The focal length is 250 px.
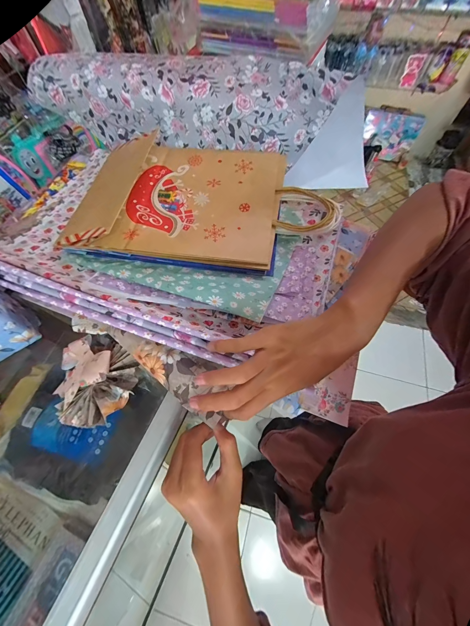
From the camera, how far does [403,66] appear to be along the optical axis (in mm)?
1619

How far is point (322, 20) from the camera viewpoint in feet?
1.397

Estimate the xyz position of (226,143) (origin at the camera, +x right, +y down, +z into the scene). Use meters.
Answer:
(-0.015, -0.325, 0.471)

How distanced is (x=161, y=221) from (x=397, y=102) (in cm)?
270.8

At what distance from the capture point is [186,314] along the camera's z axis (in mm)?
338

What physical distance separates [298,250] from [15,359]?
0.905 m

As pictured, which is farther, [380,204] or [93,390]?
[380,204]

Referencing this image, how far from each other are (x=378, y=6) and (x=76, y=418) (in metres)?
2.416

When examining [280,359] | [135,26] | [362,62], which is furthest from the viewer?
[362,62]

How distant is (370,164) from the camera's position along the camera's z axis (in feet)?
6.665

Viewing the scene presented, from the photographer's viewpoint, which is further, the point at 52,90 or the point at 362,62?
the point at 362,62

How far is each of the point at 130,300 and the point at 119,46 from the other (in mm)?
1498

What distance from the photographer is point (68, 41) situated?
25.49 inches

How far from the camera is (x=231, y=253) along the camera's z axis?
0.355 m

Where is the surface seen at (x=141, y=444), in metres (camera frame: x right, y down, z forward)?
(-0.118, 0.167, 0.312)

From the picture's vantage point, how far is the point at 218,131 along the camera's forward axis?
459mm

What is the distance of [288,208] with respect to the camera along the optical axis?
42.3cm

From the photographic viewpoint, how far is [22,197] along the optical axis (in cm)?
66.2

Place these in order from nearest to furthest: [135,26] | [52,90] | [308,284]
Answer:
[308,284], [52,90], [135,26]

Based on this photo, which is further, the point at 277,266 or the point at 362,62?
the point at 362,62

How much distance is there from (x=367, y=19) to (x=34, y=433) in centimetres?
252.0

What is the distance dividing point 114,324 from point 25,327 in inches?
6.20

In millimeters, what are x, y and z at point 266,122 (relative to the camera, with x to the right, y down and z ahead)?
(55, -335, 432)
